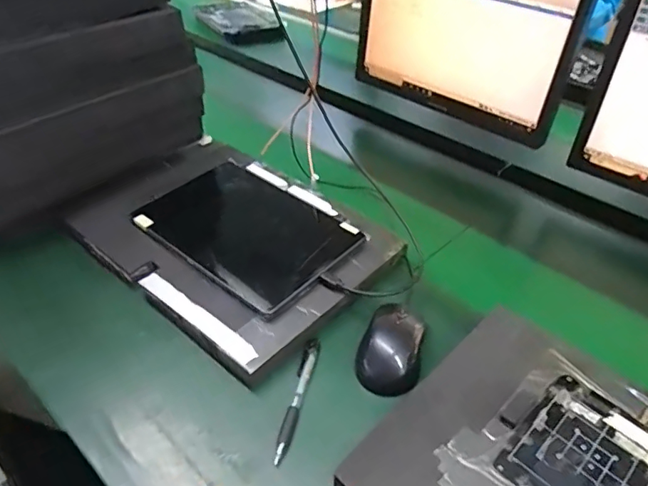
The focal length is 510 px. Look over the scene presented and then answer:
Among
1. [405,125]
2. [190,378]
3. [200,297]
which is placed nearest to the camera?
[190,378]

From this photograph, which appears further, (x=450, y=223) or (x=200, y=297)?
(x=450, y=223)

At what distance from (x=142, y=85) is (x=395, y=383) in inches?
18.10

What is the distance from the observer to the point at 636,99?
2.157 feet

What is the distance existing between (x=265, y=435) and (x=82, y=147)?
0.384m

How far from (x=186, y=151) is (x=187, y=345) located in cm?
34.0

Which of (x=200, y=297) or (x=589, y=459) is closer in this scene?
(x=589, y=459)

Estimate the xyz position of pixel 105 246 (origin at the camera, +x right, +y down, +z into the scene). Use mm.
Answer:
(-261, 4, 615)

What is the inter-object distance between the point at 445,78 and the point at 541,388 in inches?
23.91

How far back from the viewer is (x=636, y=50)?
62.2 cm

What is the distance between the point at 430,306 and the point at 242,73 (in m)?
0.710

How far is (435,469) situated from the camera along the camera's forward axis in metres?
0.414

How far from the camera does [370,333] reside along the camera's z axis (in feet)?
1.714

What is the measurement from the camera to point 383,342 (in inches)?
20.34

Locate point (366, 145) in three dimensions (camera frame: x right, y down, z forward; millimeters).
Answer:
(80, -186, 981)

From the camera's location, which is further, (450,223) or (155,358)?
(450,223)

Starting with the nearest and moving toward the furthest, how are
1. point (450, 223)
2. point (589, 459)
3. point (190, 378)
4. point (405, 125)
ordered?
1. point (589, 459)
2. point (190, 378)
3. point (450, 223)
4. point (405, 125)

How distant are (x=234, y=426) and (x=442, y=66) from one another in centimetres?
69.9

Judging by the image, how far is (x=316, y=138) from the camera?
0.828 meters

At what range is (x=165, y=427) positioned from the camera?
46.5 centimetres

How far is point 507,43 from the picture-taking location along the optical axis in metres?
0.830

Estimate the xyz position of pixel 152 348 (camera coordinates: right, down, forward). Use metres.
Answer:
(-0.176, 0.108, 0.526)

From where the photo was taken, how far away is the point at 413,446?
16.87 inches
